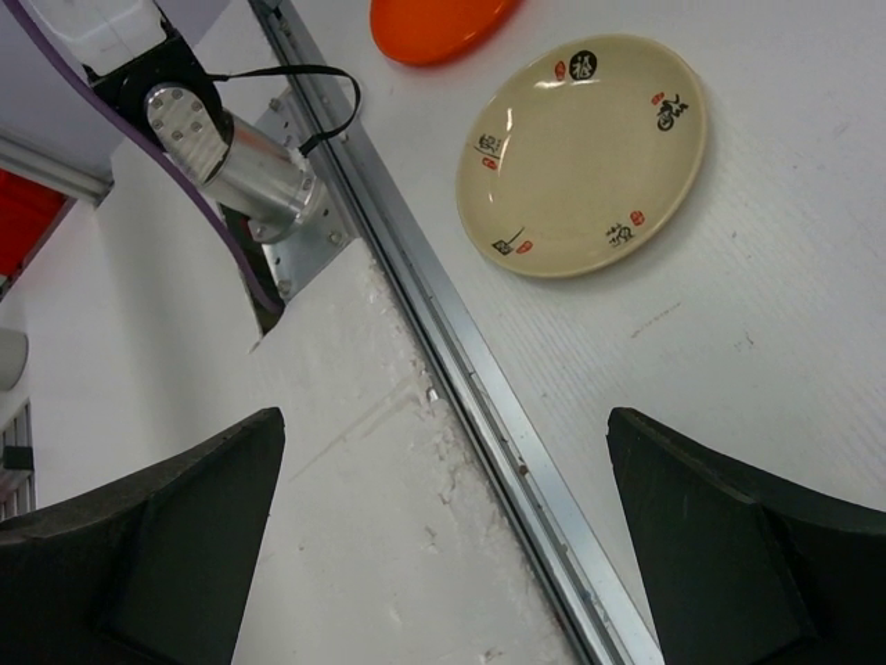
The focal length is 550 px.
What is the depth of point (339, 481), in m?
0.367
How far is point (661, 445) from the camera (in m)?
0.112
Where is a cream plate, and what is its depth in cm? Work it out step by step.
Position in the image: (583, 153)
Edge pixels: (485, 253), (679, 58)
Size in the image = √((679 - 485)² + (253 - 58)²) = 275 px
True size ≈ 14.9 cm
Distance from the camera = focal length · true size / size in the image = 550 · 14.9 / 275 = 29.8 cm
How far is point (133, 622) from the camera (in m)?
0.079
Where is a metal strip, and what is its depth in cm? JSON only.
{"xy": [607, 633], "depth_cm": 26.1}
